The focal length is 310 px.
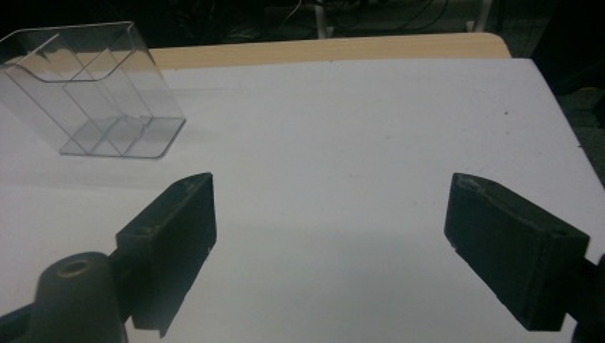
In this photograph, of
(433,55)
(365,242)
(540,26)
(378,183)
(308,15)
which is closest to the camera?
(365,242)

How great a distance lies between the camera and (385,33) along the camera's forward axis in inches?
62.21

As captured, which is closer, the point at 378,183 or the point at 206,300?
the point at 206,300

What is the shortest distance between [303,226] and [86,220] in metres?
0.184

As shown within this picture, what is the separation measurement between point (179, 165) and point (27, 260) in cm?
13.3

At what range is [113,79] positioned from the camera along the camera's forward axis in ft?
0.807

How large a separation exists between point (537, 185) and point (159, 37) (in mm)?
1639

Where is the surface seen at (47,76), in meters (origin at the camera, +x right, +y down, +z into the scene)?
(-0.224, -0.083, 0.272)

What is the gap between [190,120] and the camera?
0.325 meters

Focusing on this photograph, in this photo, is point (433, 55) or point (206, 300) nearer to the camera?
point (206, 300)

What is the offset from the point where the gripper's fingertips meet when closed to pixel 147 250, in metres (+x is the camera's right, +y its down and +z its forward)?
(-0.040, 0.010, -0.050)

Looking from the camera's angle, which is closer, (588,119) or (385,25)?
(588,119)

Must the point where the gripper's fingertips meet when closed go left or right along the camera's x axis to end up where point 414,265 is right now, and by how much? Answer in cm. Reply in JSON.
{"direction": "right", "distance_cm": 6.0}

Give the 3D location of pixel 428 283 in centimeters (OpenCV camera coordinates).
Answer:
(7.4, 6.6, 18.1)

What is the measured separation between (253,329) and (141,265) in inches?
5.44

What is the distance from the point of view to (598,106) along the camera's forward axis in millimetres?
971

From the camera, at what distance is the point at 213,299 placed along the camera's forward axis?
196mm

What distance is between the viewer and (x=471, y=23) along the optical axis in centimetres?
147.6

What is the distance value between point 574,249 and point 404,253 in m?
0.137

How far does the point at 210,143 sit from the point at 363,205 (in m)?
0.158

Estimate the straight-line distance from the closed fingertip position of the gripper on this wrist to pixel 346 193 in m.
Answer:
0.123

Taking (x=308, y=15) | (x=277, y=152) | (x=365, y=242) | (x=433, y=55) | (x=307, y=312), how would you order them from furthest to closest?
1. (x=308, y=15)
2. (x=433, y=55)
3. (x=277, y=152)
4. (x=365, y=242)
5. (x=307, y=312)

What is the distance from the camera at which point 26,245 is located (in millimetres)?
250

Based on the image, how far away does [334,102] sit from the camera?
0.998 feet

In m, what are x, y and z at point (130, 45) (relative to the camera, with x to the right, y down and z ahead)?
(-0.143, -0.105, 0.258)

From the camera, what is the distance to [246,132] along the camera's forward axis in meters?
0.297

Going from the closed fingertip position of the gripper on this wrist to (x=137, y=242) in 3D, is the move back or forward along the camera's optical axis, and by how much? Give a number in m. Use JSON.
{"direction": "back", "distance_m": 0.050}
